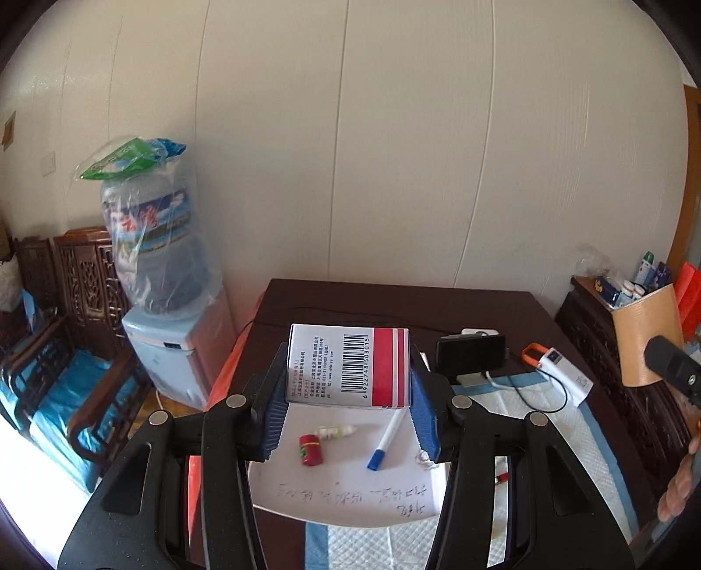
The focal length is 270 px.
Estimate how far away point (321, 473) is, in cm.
30.4
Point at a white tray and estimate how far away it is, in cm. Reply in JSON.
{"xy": [339, 491], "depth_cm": 28.1}
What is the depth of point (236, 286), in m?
0.800
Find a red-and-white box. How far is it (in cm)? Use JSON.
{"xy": [359, 367], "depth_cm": 10.0}
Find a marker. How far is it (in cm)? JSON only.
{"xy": [385, 442], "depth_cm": 34.5}
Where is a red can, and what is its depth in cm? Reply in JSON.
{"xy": [310, 446], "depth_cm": 31.6}
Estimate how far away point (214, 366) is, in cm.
70.1
